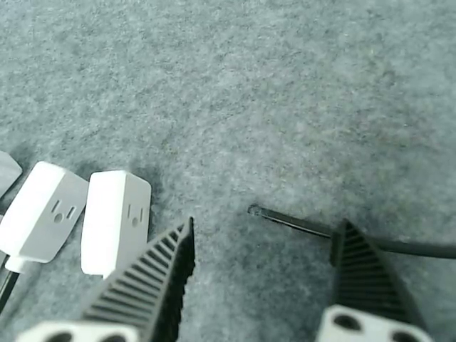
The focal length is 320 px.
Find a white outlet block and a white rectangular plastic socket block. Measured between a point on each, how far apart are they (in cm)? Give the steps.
White outlet block: at (13, 172), depth ≈ 17.6 cm
White rectangular plastic socket block: at (116, 219), depth ≈ 13.7 cm
Difference across the image ≈ 7.1 cm
Depth difference = 17.6 - 13.7 = 3.9 cm
Total distance = √(difference across the image² + depth difference²) = √(7.1² + 3.9²) = 8.1 cm
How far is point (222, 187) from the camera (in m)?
0.159
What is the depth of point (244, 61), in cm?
18.4
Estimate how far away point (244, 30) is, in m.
0.192
